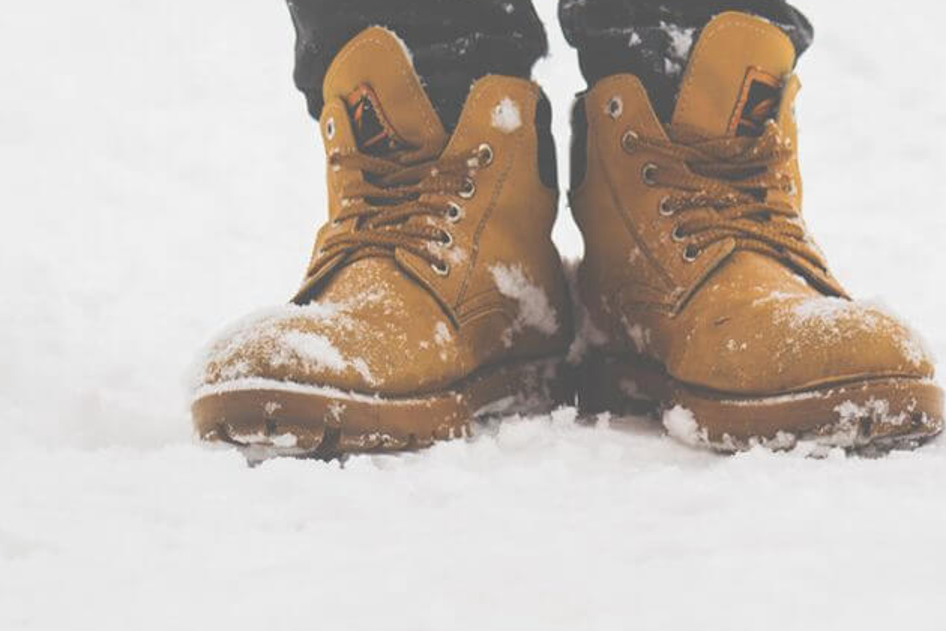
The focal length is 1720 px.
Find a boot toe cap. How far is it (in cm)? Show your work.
Pixel: (334, 349)
Endpoints: (207, 349), (457, 352)
Apparent span = sqrt((457 - 207)^2 + (352 - 349)^2) = 250 px
Physical span: about 10.9 cm
Depth = focal length * physical span / apparent span = 1720 * 10.9 / 250 = 75.0 cm
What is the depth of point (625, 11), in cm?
83.9
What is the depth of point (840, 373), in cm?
73.6
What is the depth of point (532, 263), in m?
0.855
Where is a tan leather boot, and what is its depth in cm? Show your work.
Pixel: (727, 268)
Endpoints: (626, 74), (814, 440)
Apparent span = sqrt((814 - 626)^2 + (440 - 74)^2) = 411 px
Physical span: about 19.7 cm
Depth = focal length * physical span / apparent span = 1720 * 19.7 / 411 = 82.4 cm
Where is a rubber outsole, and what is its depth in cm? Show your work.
Pixel: (769, 415)
Endpoints: (578, 394), (942, 425)
Apparent span = sqrt((942 - 578)^2 + (425 - 394)^2) = 365 px
Physical span: about 15.7 cm
Depth = focal length * physical span / apparent span = 1720 * 15.7 / 365 = 74.0 cm
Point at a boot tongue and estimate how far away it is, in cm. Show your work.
Pixel: (732, 78)
Endpoints: (689, 140), (771, 23)
Apparent span = sqrt((771 - 689)^2 + (140 - 23)^2) = 143 px
Physical span: about 6.9 cm
Depth = focal length * physical span / apparent span = 1720 * 6.9 / 143 = 83.0 cm
